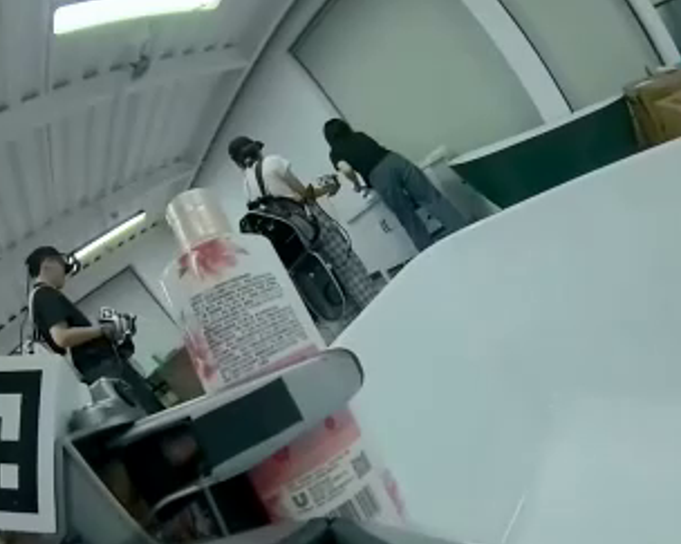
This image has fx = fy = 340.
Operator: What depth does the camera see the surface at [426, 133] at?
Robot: Around 319.1 centimetres.
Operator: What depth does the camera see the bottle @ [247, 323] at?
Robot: Around 15.8 centimetres.
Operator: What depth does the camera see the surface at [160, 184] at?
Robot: Around 439.6 centimetres.
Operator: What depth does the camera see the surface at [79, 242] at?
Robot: Around 369.9 centimetres.
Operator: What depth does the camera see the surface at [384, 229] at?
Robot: Around 323.3 centimetres.
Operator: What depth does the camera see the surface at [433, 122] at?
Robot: Around 311.0 centimetres.
